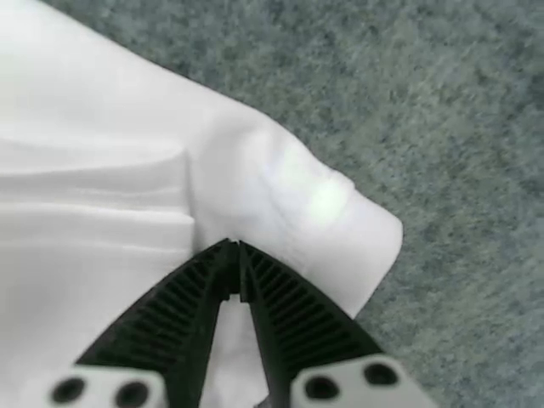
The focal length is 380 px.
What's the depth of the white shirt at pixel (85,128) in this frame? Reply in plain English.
Roughly 103 mm.

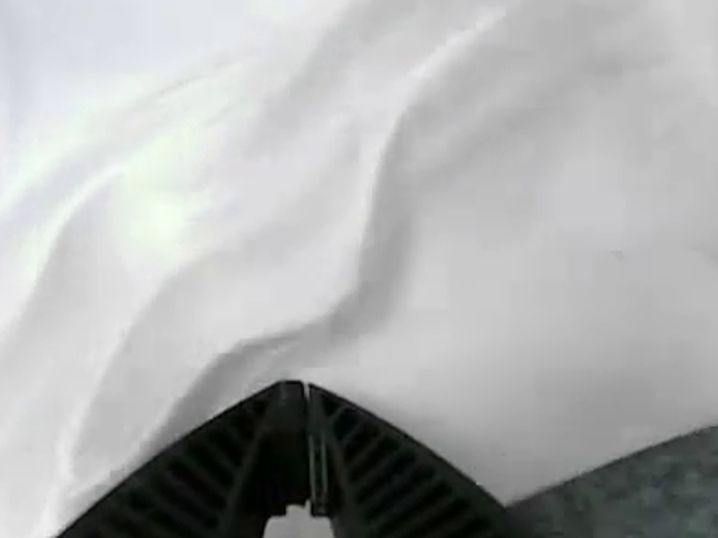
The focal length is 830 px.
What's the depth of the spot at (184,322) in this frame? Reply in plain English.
Roughly 139 mm.

